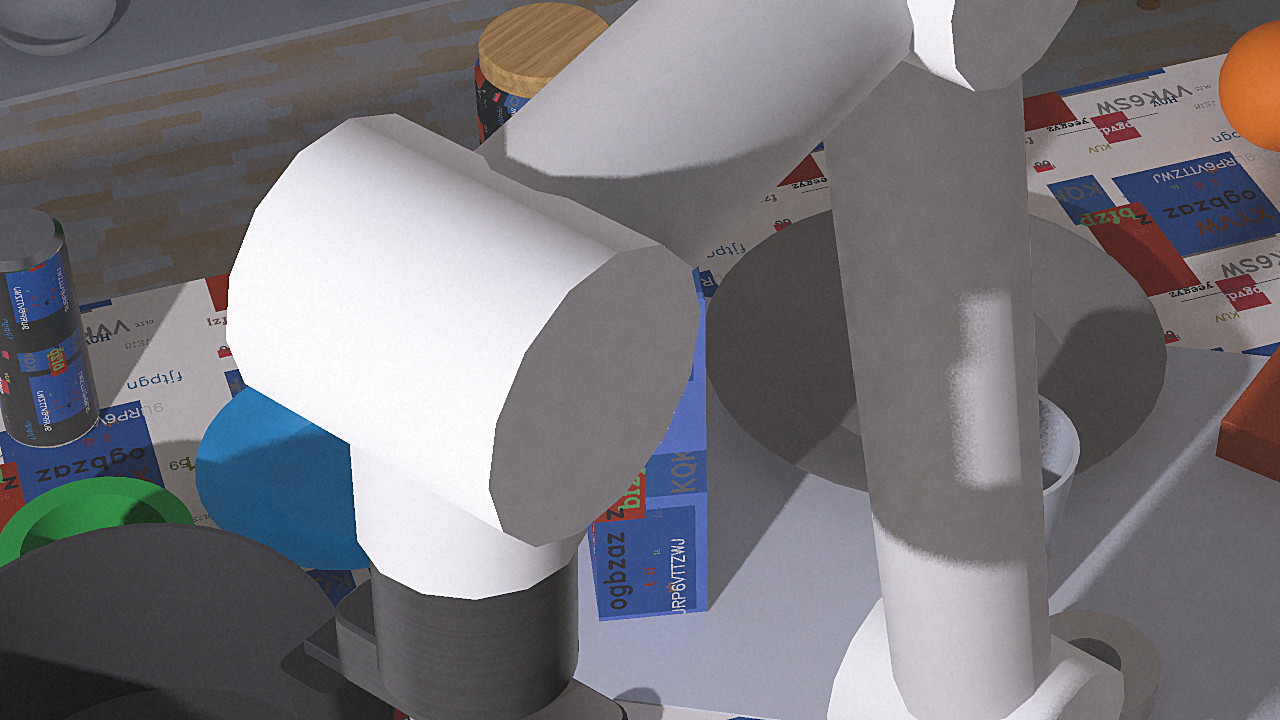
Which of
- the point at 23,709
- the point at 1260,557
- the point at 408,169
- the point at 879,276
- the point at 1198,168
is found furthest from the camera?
the point at 1198,168

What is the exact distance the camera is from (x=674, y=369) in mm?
753

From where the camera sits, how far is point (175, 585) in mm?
1350

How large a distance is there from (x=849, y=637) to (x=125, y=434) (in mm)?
425

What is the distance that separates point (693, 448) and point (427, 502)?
611 millimetres

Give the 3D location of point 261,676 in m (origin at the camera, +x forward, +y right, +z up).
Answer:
(1.377, -0.188, -0.157)

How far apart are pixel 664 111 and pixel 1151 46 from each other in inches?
101.35

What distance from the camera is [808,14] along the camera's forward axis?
30.69 inches

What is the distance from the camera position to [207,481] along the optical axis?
4.887ft

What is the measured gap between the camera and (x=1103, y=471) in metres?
1.502

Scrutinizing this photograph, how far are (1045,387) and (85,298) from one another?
1616mm

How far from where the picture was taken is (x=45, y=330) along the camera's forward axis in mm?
1479

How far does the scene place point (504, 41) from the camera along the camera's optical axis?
1.553 m

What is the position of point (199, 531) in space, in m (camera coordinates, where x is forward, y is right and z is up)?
(1.323, -0.210, -0.082)

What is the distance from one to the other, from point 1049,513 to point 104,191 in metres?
1.920

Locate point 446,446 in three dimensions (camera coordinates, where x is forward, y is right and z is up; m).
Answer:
(0.706, -0.049, -0.022)

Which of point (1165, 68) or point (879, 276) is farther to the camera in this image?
point (1165, 68)

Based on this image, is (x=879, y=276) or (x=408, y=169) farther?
(x=879, y=276)

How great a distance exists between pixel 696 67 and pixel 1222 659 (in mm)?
732

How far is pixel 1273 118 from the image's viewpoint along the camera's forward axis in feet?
5.475

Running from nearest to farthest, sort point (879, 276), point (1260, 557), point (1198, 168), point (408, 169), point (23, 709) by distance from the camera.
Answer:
point (408, 169) → point (879, 276) → point (23, 709) → point (1260, 557) → point (1198, 168)

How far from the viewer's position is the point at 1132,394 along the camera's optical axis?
1523mm
